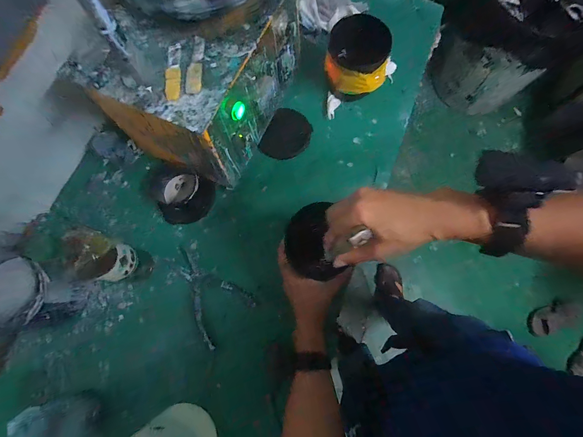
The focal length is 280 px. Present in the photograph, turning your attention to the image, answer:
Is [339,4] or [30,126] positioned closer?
[30,126]

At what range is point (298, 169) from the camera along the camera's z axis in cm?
63.1

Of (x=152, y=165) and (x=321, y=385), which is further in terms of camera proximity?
(x=152, y=165)

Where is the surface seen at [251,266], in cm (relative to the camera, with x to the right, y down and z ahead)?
(-8.4, 10.2, 58.7)

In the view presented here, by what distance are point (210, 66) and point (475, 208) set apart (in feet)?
1.258

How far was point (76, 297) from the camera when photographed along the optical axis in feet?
1.608

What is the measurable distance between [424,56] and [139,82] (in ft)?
2.207

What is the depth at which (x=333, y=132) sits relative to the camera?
62.5 cm

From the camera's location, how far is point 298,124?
61.8 cm

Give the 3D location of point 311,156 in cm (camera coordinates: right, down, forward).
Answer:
(4.6, -14.1, 62.4)

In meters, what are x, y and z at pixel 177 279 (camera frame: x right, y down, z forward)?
(-0.219, 0.118, 0.527)

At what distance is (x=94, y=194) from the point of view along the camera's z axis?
596mm

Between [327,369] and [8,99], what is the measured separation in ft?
2.297

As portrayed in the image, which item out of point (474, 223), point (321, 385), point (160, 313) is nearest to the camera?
point (474, 223)

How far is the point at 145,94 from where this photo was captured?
387mm

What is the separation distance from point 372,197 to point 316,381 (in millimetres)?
306

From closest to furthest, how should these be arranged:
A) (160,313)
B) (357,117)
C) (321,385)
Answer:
(321,385) < (160,313) < (357,117)

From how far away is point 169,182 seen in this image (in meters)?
0.598

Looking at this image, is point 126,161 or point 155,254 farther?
point 126,161

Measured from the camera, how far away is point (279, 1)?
1.400 ft

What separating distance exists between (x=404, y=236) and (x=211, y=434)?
0.433 m

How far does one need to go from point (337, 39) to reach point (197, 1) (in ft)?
1.028

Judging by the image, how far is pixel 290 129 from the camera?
24.39 inches
